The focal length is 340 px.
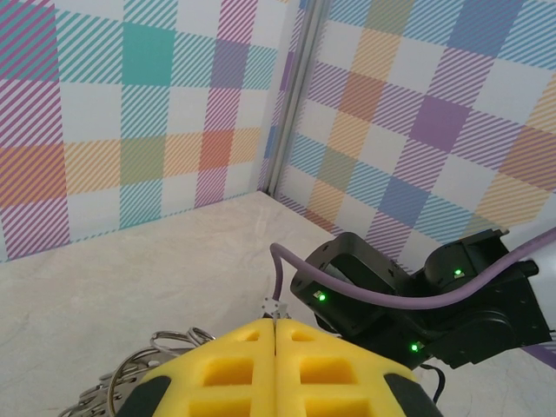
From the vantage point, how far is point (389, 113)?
718mm

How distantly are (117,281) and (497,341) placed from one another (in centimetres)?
47.8

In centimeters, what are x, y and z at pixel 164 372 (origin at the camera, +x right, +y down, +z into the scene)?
(-2.1, 3.1, 6.5)

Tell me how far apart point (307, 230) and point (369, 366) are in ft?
2.348

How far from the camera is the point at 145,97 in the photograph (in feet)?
1.847

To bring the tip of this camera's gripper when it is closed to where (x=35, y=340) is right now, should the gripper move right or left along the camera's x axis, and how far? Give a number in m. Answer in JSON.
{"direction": "left", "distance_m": 0.283}

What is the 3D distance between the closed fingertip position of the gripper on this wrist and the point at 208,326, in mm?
416

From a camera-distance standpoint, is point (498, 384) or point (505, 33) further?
point (505, 33)

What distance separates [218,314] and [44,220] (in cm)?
31.1

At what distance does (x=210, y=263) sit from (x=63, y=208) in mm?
252

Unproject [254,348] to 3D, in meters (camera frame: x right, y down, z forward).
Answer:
(-0.004, 0.030, 0.074)

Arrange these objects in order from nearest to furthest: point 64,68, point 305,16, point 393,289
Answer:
point 393,289 < point 64,68 < point 305,16

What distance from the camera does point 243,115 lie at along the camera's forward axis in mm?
761

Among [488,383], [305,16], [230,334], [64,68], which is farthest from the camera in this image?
[305,16]

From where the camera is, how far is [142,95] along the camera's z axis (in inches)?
21.90

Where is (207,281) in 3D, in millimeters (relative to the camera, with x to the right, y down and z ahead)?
(-107, 118, 556)

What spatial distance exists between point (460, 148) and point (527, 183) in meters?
0.125

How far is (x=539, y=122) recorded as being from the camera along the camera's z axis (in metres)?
0.563

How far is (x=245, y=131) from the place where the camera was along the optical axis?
0.788 meters

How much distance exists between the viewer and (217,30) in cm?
60.8

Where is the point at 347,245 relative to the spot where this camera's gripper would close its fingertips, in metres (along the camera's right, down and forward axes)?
(0.056, -0.008, 0.170)

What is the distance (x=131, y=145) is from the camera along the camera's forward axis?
0.583 meters

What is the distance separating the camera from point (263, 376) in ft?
0.208

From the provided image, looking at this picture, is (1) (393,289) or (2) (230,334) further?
(1) (393,289)

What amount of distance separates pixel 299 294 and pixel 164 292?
0.311 meters

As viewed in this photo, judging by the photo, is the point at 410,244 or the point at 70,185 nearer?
the point at 70,185

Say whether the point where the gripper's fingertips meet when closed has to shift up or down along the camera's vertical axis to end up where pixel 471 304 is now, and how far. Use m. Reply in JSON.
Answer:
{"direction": "down", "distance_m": 0.029}
